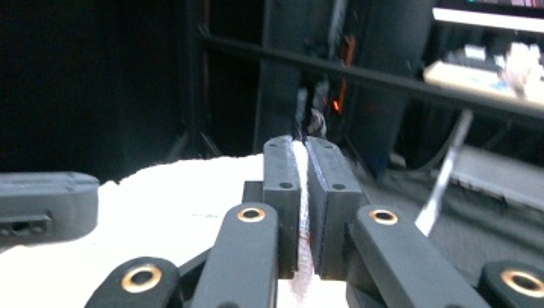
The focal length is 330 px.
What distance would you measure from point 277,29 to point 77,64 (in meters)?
0.740

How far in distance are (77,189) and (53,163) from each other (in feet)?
3.926

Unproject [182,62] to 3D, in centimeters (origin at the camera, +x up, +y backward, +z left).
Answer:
(37.5, -134.5, 36.8)

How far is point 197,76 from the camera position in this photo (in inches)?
53.39

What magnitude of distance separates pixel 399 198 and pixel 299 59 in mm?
1016

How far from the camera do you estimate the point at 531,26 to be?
3.713ft

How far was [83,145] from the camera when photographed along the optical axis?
118.7 centimetres

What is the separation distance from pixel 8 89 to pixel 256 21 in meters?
0.848

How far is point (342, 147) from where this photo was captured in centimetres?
208.7

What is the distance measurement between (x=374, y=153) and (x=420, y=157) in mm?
421

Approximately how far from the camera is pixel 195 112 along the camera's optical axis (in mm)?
1415

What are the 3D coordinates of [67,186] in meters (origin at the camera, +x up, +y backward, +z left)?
(-0.014, -0.136, 0.085)

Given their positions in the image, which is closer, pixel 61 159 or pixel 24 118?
pixel 24 118

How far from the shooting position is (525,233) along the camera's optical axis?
1.505 metres

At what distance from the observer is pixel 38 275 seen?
42.2 cm

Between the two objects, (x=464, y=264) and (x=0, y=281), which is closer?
(x=0, y=281)

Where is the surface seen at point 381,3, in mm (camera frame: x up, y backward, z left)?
(738, -1604, -538)

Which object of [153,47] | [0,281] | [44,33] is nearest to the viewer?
[0,281]

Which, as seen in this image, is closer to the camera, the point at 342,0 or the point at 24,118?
the point at 24,118

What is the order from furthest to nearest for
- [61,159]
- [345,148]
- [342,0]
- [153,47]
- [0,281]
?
[345,148], [342,0], [153,47], [61,159], [0,281]

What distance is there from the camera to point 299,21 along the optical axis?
4.658 ft

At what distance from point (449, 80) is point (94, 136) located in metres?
1.212

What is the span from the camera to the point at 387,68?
150.0 cm
